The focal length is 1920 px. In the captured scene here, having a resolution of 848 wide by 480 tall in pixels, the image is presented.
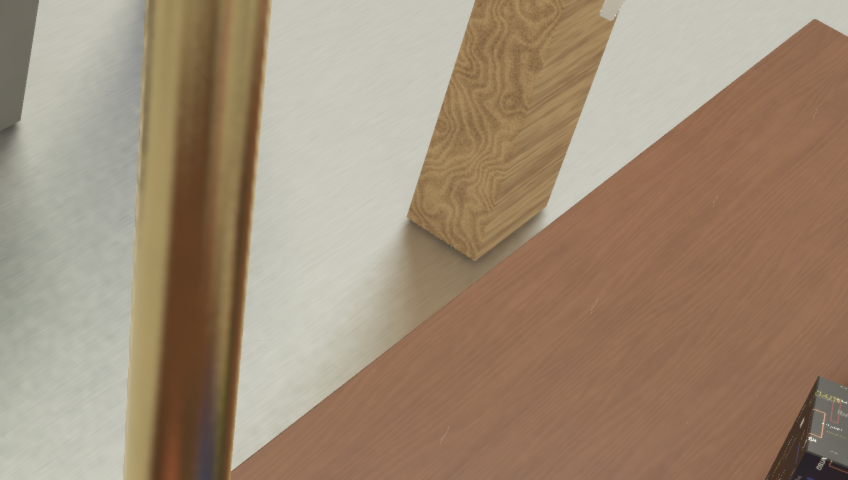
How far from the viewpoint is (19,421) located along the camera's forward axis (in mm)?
2103

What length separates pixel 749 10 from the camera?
327.8 centimetres

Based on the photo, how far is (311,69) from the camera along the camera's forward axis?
2.792 metres

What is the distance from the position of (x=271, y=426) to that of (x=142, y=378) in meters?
1.318

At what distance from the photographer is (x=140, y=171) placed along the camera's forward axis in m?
0.838

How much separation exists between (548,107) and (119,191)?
56.0 centimetres

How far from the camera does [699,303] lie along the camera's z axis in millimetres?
1492

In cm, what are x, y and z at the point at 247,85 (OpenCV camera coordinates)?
(-7.4, -6.5, 80.6)

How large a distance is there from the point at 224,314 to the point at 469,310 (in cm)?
55.9

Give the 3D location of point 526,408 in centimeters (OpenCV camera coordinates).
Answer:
(7.2, 11.8, 134.5)

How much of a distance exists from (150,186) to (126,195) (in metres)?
1.646

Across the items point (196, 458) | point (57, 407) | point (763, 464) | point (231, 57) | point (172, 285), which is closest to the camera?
point (231, 57)

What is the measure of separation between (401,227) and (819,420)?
1495mm

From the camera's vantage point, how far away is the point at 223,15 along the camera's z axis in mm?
779

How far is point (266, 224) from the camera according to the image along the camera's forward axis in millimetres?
2484

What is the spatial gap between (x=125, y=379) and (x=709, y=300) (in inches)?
35.62

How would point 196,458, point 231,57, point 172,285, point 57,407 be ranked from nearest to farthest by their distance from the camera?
1. point 231,57
2. point 172,285
3. point 196,458
4. point 57,407

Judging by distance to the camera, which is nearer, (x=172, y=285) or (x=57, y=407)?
(x=172, y=285)

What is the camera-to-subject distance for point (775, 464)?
114.9 centimetres

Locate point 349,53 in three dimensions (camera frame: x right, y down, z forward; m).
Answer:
(-0.111, -0.277, 2.852)

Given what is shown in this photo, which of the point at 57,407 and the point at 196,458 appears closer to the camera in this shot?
the point at 196,458

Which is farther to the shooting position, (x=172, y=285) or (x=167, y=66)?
(x=172, y=285)

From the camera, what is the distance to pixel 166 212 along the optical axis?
833 mm
